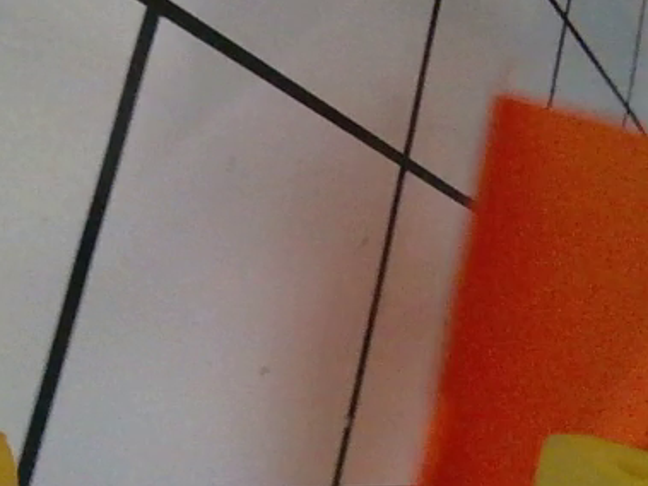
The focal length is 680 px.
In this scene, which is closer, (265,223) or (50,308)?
(50,308)

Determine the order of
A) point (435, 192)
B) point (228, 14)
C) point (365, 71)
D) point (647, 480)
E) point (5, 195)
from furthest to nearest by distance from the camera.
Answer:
point (435, 192), point (365, 71), point (228, 14), point (5, 195), point (647, 480)

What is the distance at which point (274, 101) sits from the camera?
6.42 inches

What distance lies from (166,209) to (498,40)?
0.534 ft

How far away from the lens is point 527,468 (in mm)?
149

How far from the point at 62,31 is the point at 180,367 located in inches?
2.90

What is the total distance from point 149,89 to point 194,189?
0.02 meters

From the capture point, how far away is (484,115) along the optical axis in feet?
0.82

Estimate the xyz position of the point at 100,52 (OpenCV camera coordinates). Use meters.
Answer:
(-0.043, -0.036, 0.124)

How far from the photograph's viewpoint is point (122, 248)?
0.13m

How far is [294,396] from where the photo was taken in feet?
0.59

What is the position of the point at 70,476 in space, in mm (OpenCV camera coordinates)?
(-49, 45, 128)

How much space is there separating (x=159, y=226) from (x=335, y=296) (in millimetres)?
65

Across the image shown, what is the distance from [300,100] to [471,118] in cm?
9.1

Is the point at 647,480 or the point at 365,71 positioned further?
the point at 365,71

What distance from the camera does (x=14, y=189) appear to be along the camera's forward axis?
0.11 meters

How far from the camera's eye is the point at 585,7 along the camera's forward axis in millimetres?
318

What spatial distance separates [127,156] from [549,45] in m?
0.22

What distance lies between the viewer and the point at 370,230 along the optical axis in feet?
0.65

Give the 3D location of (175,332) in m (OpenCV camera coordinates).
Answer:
(-0.032, 0.019, 0.145)

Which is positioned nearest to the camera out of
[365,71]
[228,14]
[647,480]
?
[647,480]

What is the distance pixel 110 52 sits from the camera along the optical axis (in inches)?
4.96

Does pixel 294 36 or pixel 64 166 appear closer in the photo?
pixel 64 166
